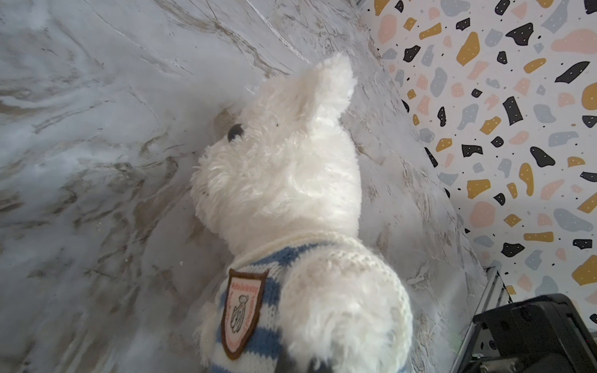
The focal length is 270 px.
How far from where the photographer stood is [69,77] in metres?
0.211

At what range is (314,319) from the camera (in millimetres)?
84

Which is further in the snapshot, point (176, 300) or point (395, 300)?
point (176, 300)

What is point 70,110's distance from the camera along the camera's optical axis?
203mm

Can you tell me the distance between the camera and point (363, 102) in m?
0.520

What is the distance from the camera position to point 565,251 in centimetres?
57.3

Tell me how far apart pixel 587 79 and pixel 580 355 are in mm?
612

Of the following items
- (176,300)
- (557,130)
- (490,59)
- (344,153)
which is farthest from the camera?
(490,59)

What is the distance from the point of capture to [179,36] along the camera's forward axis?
0.294 m

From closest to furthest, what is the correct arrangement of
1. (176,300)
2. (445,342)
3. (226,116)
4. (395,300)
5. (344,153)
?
1. (395,300)
2. (344,153)
3. (176,300)
4. (226,116)
5. (445,342)

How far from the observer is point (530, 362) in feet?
0.479

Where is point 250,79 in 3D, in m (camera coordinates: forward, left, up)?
(0.339, 0.058, 0.120)

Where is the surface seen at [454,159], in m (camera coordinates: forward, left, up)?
(0.674, -0.384, 0.060)

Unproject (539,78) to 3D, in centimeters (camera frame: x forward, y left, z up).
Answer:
(56.1, -49.1, 20.5)

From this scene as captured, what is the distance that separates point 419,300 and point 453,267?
159mm

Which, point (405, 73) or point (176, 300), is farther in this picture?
point (405, 73)

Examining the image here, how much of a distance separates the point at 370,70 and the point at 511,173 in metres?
0.383

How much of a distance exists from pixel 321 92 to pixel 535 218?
2.199 feet

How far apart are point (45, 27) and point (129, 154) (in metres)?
0.107

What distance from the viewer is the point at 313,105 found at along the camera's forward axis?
0.571 ft

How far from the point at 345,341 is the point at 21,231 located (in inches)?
7.62

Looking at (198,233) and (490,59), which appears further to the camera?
(490,59)

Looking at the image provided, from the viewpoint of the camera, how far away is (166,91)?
0.850 ft
